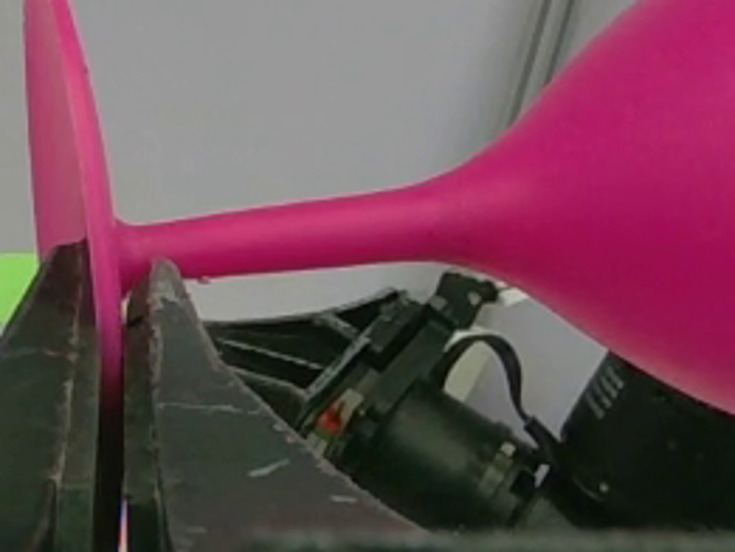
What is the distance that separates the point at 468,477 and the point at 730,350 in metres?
0.321

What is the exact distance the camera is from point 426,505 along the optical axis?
0.467m

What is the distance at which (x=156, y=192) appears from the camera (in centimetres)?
97.1

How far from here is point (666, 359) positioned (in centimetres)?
15.8

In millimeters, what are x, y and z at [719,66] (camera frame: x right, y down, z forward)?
(40, -25, 149)

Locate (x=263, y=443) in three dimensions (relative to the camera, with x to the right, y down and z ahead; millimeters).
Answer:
(-8, 12, 91)

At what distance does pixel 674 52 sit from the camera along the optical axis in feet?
0.501

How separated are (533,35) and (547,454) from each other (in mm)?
751

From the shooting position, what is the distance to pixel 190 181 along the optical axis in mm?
988

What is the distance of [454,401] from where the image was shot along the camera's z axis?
19.29 inches

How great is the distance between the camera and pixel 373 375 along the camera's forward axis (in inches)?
18.90

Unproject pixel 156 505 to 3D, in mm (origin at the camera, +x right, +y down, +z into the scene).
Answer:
(-14, 15, 79)

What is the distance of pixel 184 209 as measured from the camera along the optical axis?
0.998m

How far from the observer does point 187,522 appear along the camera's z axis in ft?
0.242

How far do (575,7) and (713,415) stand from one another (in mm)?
768
